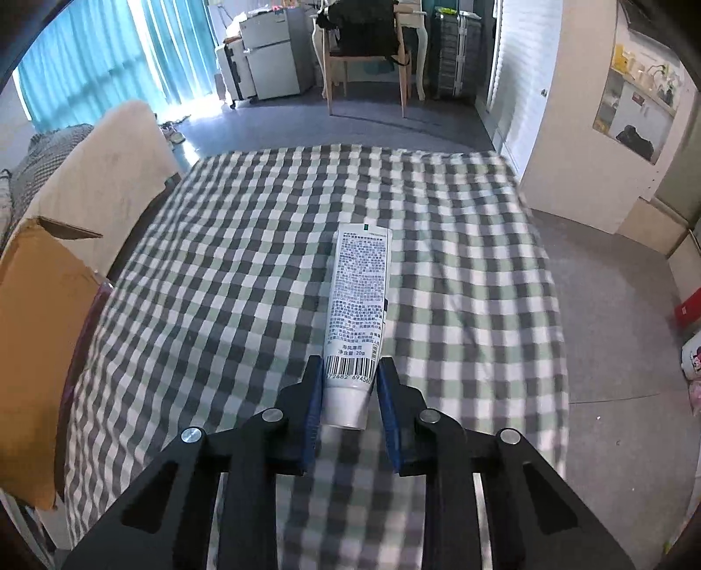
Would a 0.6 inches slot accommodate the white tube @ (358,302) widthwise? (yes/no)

No.

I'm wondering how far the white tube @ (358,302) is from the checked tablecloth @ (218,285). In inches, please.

Approx. 4.2 inches.

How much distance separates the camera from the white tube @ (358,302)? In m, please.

Approx. 0.129 meters.

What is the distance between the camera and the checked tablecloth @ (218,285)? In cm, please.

Approx. 17.5 centimeters.

